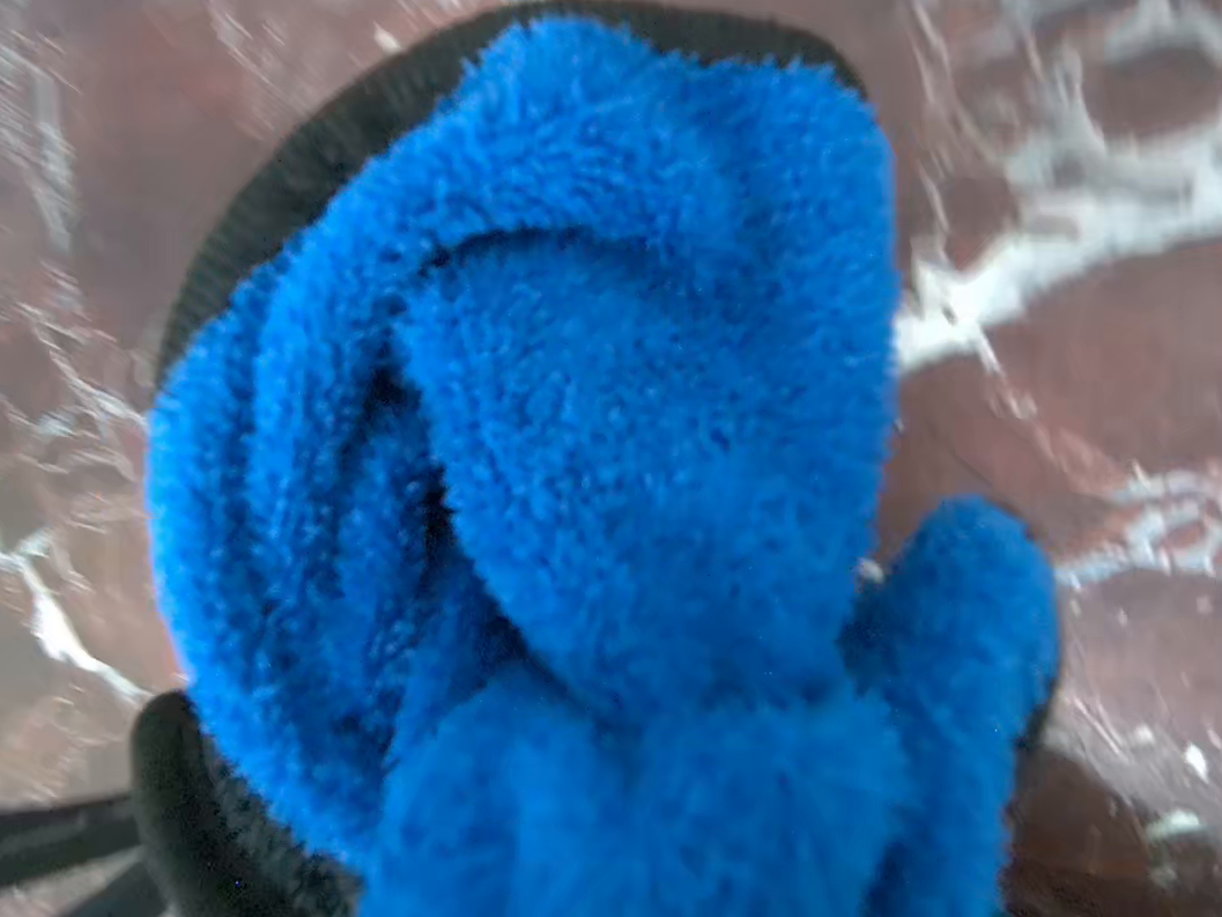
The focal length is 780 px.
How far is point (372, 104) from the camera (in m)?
0.076
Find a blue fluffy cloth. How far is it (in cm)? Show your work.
Location: (465, 494)
Edges: (156, 541), (1028, 541)
Apparent size = 1028 - 156 = 872 px
Physical size ~ 8.1 cm
Depth = focal length * physical size / apparent size = 780 * 8.1 / 872 = 7.2 cm
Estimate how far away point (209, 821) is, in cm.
8.6
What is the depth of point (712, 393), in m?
0.066
